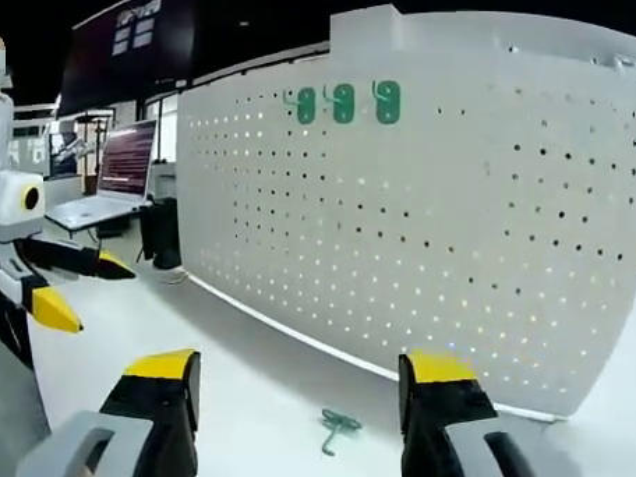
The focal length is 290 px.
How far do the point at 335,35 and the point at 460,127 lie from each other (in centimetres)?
307.3

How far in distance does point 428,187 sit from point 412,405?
226 mm

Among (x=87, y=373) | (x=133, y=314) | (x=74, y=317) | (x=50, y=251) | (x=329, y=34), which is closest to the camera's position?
(x=74, y=317)

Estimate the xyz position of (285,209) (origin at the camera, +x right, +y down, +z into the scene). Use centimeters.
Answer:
(-4.2, -3.7, 37.7)

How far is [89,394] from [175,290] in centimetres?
29.5

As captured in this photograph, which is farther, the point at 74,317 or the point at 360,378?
the point at 360,378

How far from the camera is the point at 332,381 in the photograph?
0.330 metres

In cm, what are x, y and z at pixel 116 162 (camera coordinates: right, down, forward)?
(-65.1, -23.9, 77.2)

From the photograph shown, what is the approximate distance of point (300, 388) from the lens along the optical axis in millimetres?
316

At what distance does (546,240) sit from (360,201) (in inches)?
7.78

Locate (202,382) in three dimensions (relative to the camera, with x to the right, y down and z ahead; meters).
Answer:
(-0.133, 0.176, 0.304)

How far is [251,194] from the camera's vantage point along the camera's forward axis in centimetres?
40.8

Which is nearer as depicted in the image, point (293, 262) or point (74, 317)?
point (74, 317)

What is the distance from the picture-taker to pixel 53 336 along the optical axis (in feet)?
0.979

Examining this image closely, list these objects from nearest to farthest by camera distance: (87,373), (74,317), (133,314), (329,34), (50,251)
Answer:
(74,317) → (50,251) → (87,373) → (133,314) → (329,34)

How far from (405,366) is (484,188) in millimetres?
199

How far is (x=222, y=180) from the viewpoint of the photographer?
1.449ft

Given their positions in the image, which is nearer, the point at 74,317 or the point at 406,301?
the point at 74,317

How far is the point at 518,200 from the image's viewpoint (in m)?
0.219

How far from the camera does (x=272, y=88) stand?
346 mm

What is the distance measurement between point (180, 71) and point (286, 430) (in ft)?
2.418

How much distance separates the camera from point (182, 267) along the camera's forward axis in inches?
24.13

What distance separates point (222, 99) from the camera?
405mm
